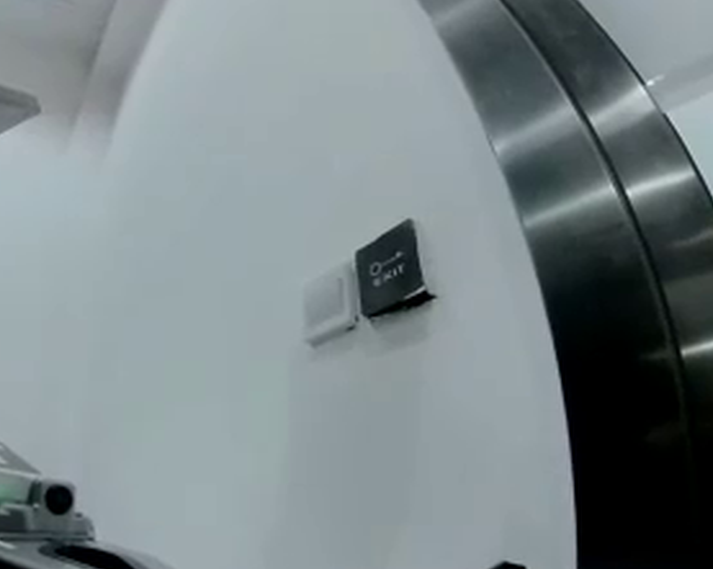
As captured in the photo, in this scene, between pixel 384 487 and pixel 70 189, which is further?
pixel 70 189

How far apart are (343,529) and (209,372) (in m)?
0.41

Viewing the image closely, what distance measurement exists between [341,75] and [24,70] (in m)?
3.37

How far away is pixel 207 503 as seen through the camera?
1.924ft

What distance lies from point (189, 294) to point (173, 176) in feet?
1.52

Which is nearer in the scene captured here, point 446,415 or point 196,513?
point 446,415

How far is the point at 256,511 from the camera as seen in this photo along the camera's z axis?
49.6 cm

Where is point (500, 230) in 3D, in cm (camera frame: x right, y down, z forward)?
(13.4, -5.3, 38.1)

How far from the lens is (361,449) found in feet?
1.35

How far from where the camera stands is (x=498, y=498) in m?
0.30

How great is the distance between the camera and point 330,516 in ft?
1.34

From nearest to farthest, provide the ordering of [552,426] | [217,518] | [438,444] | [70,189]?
[552,426] → [438,444] → [217,518] → [70,189]

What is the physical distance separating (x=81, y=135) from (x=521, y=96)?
10.133 ft

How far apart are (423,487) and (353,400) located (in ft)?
0.43

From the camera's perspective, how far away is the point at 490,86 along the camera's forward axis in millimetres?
367

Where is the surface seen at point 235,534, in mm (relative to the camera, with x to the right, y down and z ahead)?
(-181, 395, 513)

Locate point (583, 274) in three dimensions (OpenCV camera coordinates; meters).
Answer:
(0.158, -0.013, 0.274)

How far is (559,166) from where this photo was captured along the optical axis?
30.5cm

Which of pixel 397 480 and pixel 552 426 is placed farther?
pixel 397 480

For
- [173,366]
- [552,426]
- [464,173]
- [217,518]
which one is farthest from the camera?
[173,366]

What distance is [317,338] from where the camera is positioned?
1.651 feet

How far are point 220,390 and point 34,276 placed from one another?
6.682 ft

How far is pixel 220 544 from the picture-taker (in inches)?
20.84
